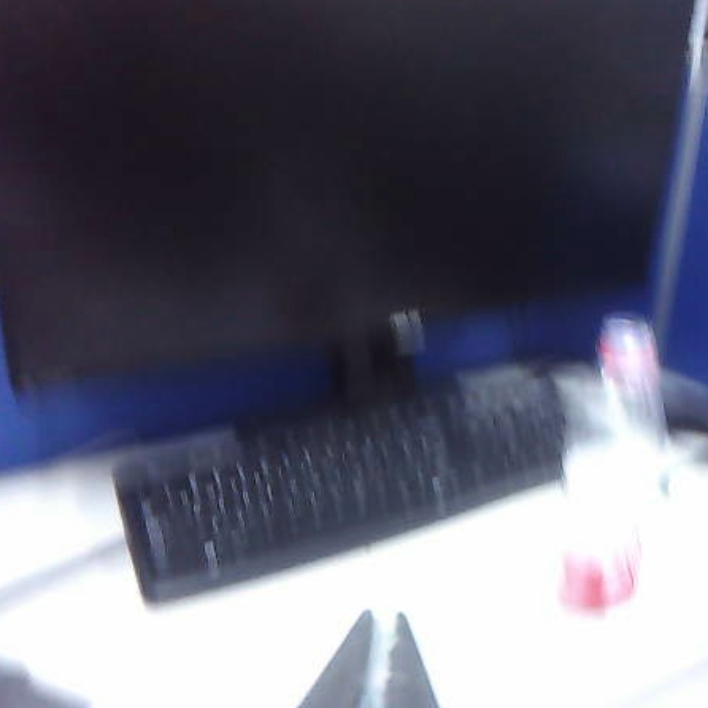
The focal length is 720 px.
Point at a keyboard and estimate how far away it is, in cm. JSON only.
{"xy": [265, 500], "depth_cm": 56.9}
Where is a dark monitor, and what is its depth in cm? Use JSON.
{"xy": [246, 148], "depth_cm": 52.4}
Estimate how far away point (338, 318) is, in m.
0.616
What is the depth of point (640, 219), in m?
0.768
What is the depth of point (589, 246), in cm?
74.2
